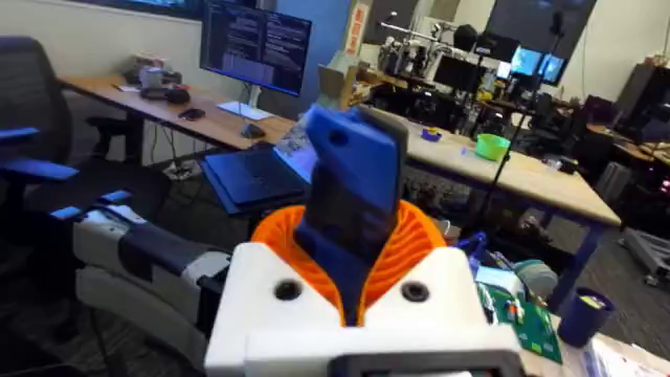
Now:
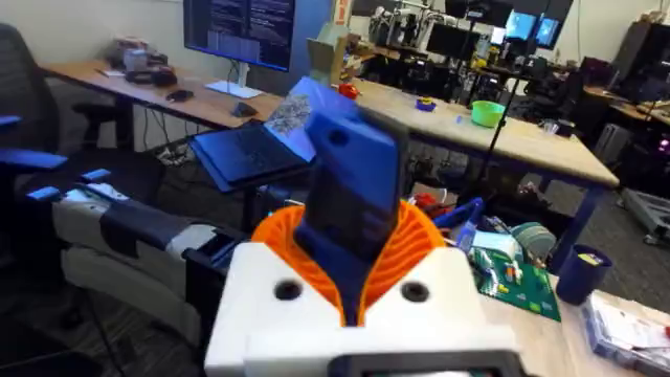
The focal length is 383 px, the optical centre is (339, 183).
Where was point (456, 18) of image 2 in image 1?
[464, 51]
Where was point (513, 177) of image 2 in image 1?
[515, 211]
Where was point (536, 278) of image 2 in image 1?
[538, 317]
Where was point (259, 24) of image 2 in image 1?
[274, 50]
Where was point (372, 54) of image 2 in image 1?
[380, 82]
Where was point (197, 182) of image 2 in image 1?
[200, 199]
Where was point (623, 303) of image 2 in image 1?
[625, 348]
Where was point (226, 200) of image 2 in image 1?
[231, 220]
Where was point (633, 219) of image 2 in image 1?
[634, 259]
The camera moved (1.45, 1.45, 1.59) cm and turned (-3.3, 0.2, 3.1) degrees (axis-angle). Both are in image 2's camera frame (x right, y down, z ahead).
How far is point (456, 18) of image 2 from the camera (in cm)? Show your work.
Match in image 1: (464, 51)
Lens distortion: small
Without the rotation = (464, 51) rotated by (3.3, -0.2, -3.1) degrees = (457, 19)
Disparity in x = 457 - 456 = 1 px, too small to triangulate
Depth: about 592.4 cm
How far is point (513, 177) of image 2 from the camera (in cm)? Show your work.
Match in image 1: (515, 211)
Lens distortion: small
Without the rotation = (515, 211) rotated by (3.3, -0.2, -3.1) degrees = (514, 179)
Disparity in y = 179 - 177 = 2 px, too small to triangulate
Depth: about 242.6 cm
